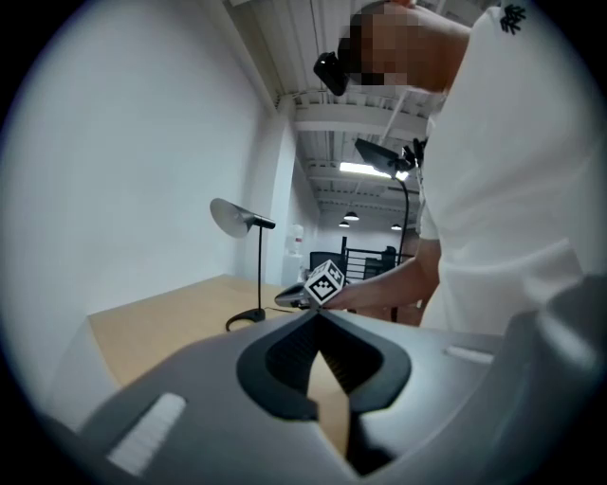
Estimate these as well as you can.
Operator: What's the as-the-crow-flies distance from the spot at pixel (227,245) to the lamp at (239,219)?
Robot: 2.7 ft
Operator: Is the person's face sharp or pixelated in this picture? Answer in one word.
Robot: Pixelated
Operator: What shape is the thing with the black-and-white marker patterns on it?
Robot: A cube
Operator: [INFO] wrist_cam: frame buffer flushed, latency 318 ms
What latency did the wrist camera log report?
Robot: The log reported a latency of 318 ms.
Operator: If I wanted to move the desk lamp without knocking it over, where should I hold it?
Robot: By its upright stem or base
